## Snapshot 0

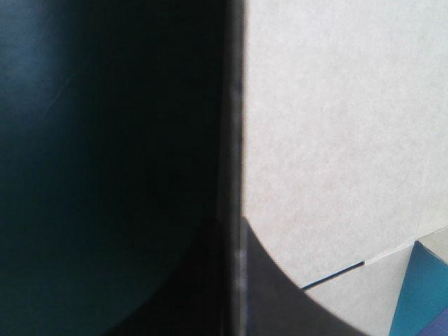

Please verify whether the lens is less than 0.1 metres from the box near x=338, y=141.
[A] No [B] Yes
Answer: A
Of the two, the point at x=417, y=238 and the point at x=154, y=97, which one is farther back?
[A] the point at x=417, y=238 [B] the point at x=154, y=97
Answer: A
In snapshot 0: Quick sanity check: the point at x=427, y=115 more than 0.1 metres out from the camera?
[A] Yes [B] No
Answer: A
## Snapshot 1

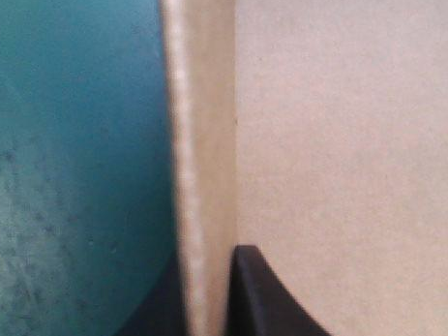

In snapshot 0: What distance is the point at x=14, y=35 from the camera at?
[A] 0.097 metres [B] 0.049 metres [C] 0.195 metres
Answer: A
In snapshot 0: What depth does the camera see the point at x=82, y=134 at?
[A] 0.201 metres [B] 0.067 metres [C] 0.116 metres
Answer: C
